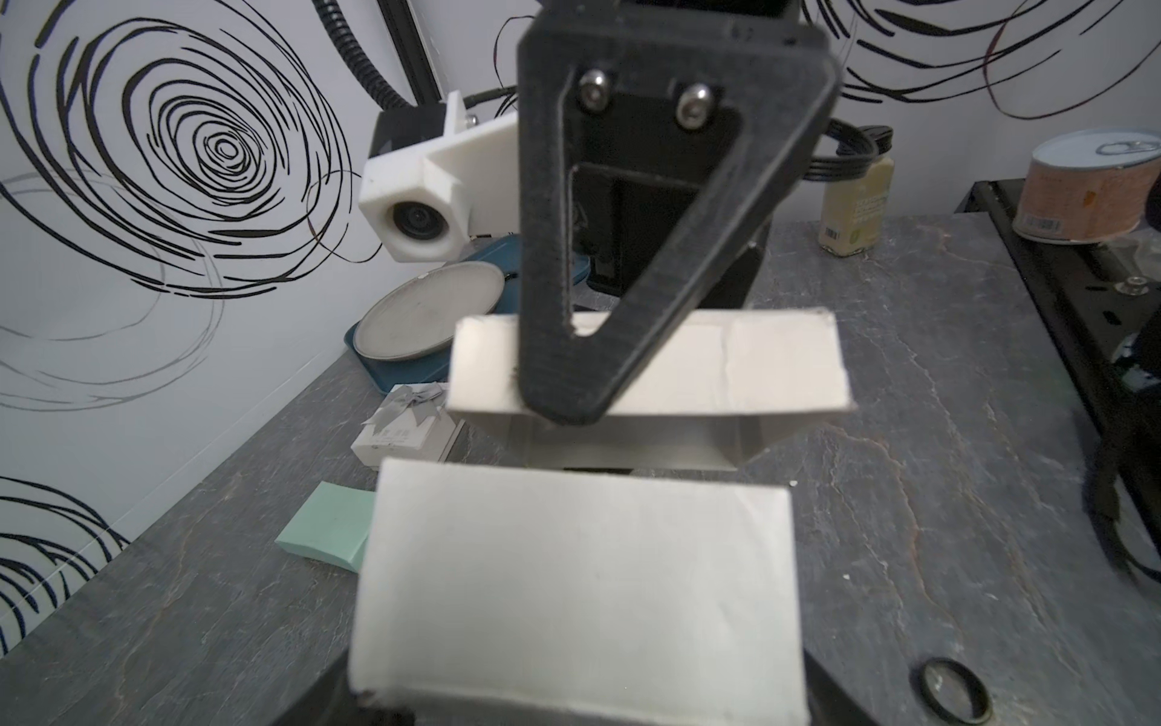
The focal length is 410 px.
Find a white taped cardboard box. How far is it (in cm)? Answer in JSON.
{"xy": [562, 596], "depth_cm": 6.6}
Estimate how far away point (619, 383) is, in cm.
7.3
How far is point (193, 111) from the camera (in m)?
0.427
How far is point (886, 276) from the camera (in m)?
0.395
